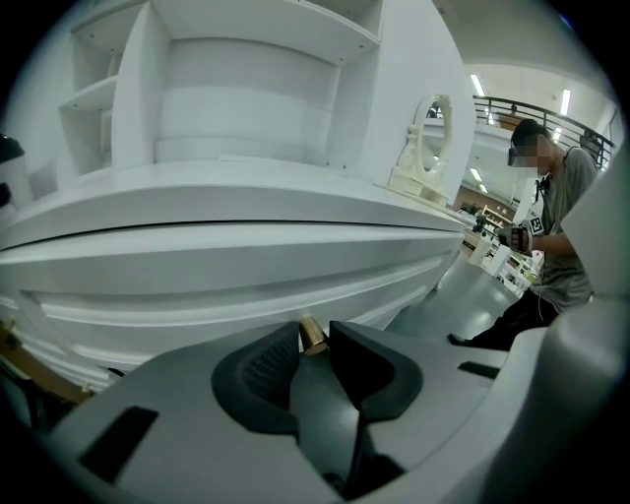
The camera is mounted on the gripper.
Q1. Is it point (386, 235) or point (257, 238) that's closer to the camera? Answer in a sentence.
A1. That's point (257, 238).

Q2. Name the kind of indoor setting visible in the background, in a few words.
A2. A large, brightly lit indoor hall

Q3. Point (346, 174) or the brass knob at (310, 334): which one is farther away from the camera? Answer in a sentence.
A3. The farther one is point (346, 174).

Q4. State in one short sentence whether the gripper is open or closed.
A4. The gripper is partly open, with its jaws on either side of a knob.

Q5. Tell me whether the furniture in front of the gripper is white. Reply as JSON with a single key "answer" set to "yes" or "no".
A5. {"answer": "yes"}

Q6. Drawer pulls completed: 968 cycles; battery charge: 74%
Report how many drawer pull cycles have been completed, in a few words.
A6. 968 cycles

